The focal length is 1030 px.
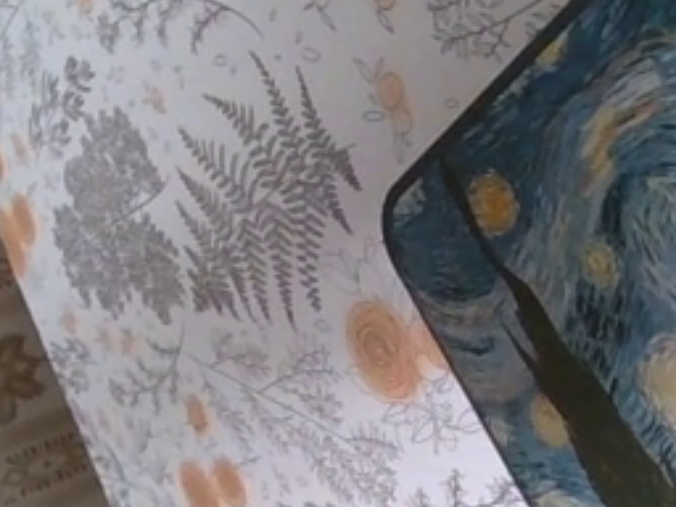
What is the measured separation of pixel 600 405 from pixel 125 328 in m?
0.405

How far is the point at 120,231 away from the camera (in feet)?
1.754

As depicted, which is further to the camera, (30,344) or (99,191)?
(30,344)

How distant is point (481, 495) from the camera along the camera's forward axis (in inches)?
14.17

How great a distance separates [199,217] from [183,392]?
0.364ft

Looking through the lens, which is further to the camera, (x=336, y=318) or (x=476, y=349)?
(x=336, y=318)

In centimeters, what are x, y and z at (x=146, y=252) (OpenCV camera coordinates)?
(-9.2, 0.0, 51.7)

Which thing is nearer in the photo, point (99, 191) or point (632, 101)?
point (632, 101)

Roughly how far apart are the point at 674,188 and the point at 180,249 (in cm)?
34.2

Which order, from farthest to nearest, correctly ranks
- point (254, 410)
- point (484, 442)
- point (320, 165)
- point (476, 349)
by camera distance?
point (254, 410)
point (320, 165)
point (484, 442)
point (476, 349)

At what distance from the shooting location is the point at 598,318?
19.2cm

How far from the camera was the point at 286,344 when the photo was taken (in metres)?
0.438

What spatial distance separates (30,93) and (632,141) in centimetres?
45.6

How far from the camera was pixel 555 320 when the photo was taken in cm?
20.0

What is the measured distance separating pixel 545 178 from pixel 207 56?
0.253 metres

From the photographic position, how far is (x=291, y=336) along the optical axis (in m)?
0.432

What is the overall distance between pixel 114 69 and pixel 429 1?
0.216 m

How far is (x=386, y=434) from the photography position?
39.7cm

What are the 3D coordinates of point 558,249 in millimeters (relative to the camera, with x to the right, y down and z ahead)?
(42, -1, 195)

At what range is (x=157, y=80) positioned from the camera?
18.03 inches

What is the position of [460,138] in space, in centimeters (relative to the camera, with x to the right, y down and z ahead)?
(2.5, -2.3, 20.8)

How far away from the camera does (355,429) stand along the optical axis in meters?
0.413

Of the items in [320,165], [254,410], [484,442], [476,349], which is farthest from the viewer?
[254,410]
